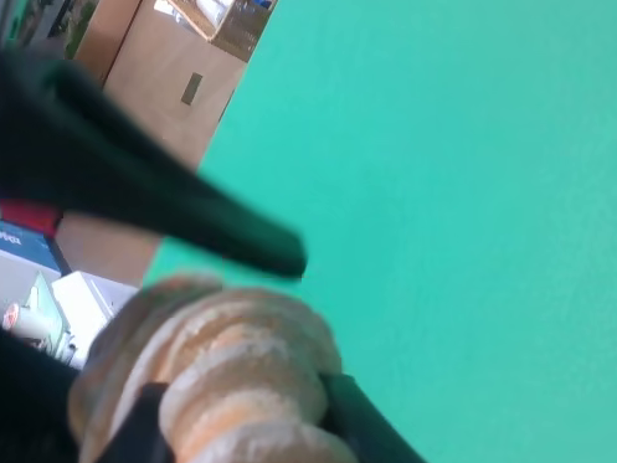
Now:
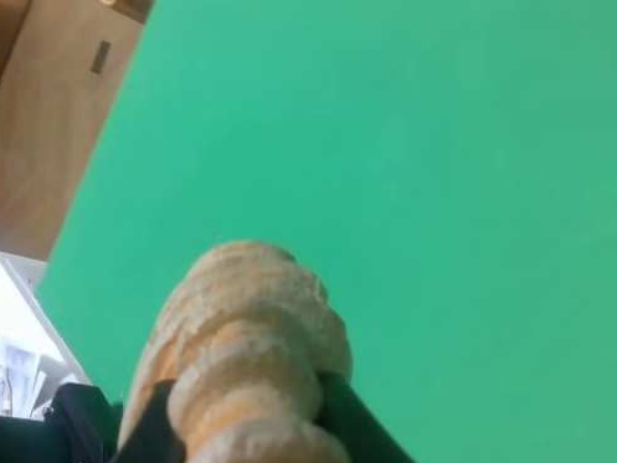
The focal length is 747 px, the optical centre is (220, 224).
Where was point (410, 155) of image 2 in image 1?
[524, 209]
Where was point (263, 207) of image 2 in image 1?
[364, 252]
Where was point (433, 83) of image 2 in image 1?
[552, 137]
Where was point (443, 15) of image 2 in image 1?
[564, 69]
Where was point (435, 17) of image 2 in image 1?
[554, 71]
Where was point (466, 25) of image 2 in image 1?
[588, 80]
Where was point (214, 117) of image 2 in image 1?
[315, 158]
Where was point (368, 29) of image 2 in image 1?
[481, 78]
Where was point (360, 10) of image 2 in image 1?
[474, 59]
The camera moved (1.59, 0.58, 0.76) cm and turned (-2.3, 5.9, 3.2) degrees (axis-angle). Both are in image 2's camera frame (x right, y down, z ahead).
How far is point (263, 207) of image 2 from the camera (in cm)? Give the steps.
In image 1: (364, 252)
Lens distortion: small
With the camera's turn undone = (364, 252) rotated by (2.3, -5.9, -3.2) degrees = (286, 216)
Disparity in x = 286 − 263 = 23 px
Pixels from centre = 286 − 220 = 66 px
Depth = (focal length × move right − pixels from centre × move ahead) / disparity = (747 × 1.59 − 66 × 0.76) / 23 = (1187.73 − 50.16) / 23 = 1137.57 / 23 = 49.5 cm
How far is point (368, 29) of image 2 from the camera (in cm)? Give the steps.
In image 1: (481, 78)
Lens distortion: small
With the camera's turn undone = (481, 78) rotated by (2.3, -5.9, -3.2) degrees = (390, 39)
Disparity in x = 390 − 368 = 22 px
Pixels from centre = 390 − 220 = 170 px
Depth = (focal length × move right − pixels from centre × move ahead) / disparity = (747 × 1.59 − 170 × 0.76) / 22 = (1187.73 − 129.2) / 22 = 1058.53 / 22 = 48.1 cm
